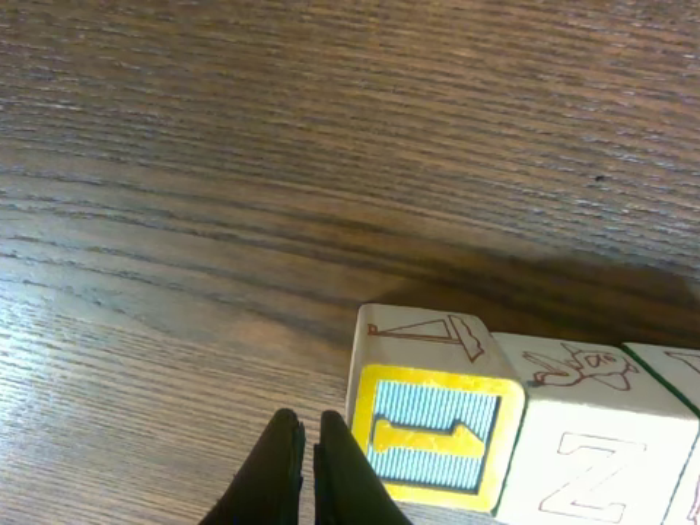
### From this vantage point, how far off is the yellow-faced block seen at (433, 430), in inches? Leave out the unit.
3.5

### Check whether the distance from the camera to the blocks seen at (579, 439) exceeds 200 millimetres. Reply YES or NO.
NO

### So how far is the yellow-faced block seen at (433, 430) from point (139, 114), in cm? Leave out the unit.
9.2

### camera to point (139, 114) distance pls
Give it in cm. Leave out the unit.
10.4

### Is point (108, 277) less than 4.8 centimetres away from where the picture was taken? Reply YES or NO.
NO

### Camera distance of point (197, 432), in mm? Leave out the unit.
127

